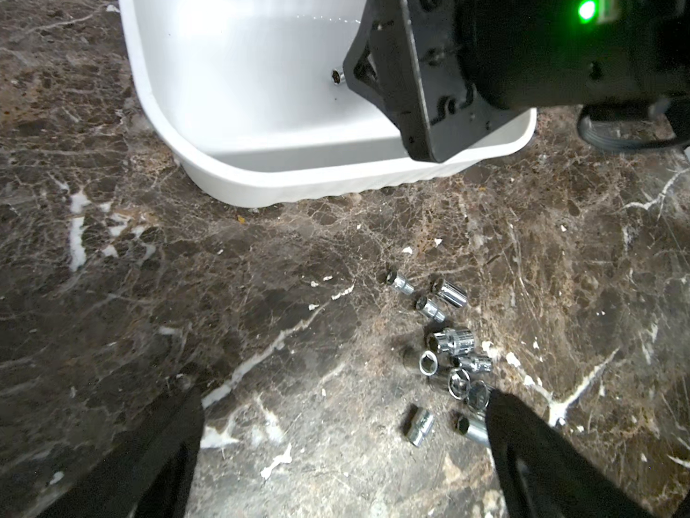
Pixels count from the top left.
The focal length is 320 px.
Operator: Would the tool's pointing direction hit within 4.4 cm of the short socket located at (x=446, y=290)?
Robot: Nope
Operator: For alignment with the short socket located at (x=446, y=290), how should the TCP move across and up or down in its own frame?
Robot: Right 2.7 in, down 1.9 in
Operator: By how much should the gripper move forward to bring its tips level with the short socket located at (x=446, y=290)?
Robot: 4.7 in
